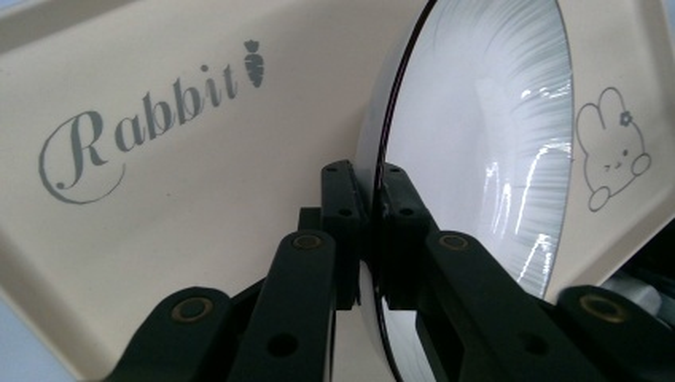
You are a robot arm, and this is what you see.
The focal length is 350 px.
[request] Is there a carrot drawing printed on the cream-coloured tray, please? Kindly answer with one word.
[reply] Yes
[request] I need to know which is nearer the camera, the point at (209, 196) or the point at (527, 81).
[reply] the point at (209, 196)
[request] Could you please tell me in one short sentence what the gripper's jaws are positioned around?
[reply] The gripper's jaws are on either side of the dark rim of a white dish.
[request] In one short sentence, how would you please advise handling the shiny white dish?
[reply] Grip it gently but securely by the rim, and set it down softly so it doesn't chip or slip.
